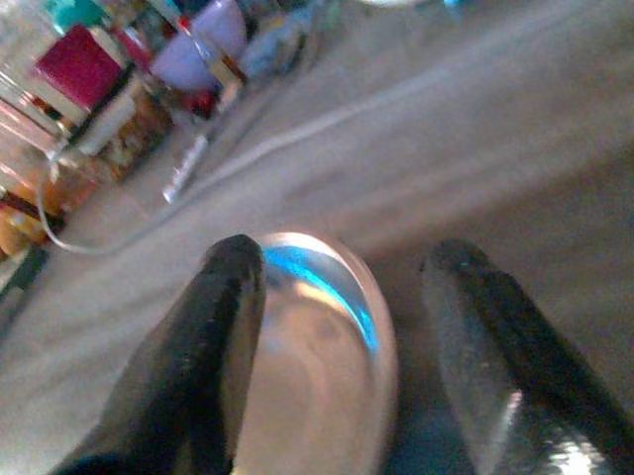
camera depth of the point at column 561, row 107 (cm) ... 15.3
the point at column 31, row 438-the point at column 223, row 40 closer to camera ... point at column 31, row 438
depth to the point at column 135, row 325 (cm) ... 25.0
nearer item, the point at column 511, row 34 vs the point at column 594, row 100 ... point at column 594, row 100
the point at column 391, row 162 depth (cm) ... 19.5
